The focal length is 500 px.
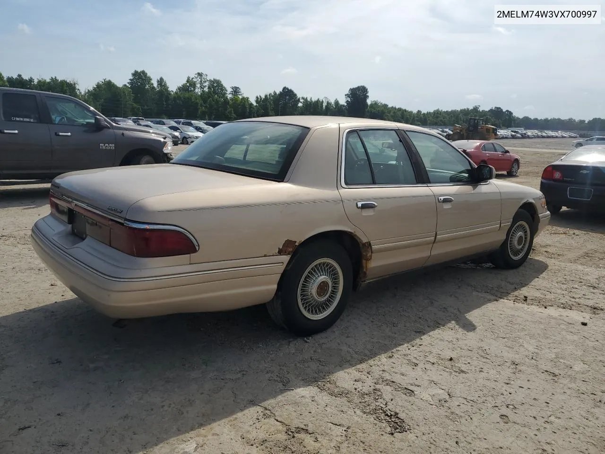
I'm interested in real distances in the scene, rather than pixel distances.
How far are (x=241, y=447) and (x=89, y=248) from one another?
152 centimetres

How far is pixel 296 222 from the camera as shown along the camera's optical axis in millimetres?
3295

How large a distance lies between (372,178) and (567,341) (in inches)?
77.7

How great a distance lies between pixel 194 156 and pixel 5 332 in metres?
1.89

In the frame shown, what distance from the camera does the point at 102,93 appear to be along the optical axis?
66.1 meters

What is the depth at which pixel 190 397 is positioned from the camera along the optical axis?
2848mm

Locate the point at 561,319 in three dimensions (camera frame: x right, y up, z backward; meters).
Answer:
(2.23, -0.80, -4.27)

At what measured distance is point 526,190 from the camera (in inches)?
221

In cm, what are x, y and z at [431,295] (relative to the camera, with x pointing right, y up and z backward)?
(123, -65, -472)

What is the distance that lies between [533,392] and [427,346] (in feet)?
2.56

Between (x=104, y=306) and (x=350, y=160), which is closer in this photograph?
(x=104, y=306)

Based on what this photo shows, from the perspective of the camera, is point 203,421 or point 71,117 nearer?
point 203,421

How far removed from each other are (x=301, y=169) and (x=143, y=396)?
69.7 inches

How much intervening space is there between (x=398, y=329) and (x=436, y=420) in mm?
1209

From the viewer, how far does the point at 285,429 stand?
2611 millimetres

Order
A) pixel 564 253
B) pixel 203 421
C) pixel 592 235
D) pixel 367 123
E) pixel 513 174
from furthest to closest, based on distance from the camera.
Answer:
pixel 513 174, pixel 592 235, pixel 564 253, pixel 367 123, pixel 203 421

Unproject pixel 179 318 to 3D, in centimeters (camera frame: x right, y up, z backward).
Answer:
(-97, -72, -390)

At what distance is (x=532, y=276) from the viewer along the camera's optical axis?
5.48 meters

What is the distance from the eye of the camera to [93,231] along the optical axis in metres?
3.12

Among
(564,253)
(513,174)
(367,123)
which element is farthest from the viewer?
(513,174)

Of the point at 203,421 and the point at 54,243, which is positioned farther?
the point at 54,243

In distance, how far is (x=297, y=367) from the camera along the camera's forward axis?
3.23m

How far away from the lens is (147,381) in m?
2.99
